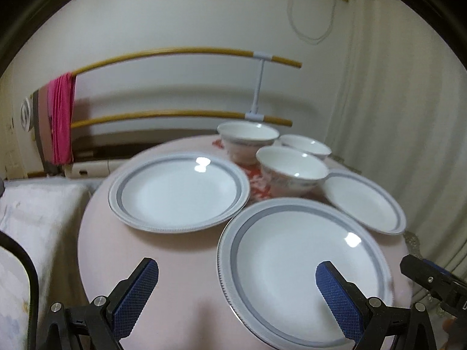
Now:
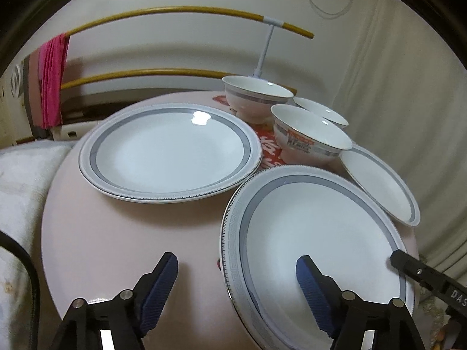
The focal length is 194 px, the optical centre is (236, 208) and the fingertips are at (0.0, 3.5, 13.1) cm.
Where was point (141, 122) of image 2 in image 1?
[155, 169]
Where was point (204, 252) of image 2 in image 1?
[209, 270]
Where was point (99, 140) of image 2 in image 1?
[123, 184]
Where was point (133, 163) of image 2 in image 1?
[150, 202]
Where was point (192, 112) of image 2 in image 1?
[194, 159]
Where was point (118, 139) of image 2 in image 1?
[138, 183]
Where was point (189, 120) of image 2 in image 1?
[192, 167]
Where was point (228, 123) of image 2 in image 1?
[223, 168]
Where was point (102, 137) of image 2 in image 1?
[125, 182]
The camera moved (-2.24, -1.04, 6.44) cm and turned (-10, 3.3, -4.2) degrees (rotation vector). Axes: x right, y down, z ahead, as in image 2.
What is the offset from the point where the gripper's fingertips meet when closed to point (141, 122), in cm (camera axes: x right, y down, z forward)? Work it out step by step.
In image 1: (155, 169)
Lens distortion: too large to triangulate
Depth by eye ≈ 22.7 cm
Right of the camera ≈ -13.3 cm
Down from the camera ≈ -12.0 cm
From the fingertips = (right, down, depth) - fingertips = (-13.3, -12.0, 22.7) - (0.0, 3.5, 13.1) = (-13.3, -15.5, 9.6) cm
Between the fingers? no
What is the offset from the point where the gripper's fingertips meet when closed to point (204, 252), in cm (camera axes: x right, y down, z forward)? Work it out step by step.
In image 1: (209, 270)
Lens distortion: too large to triangulate
Depth by eye ≈ 16.2 cm
Right of the camera ≈ -2.8 cm
Down from the camera ≈ 3.8 cm
From the fingertips = (right, down, depth) - fingertips = (-2.8, 3.8, 16.2) - (0.0, 3.5, 13.1) = (-2.8, 0.3, 3.1) cm
Between the fingers? no
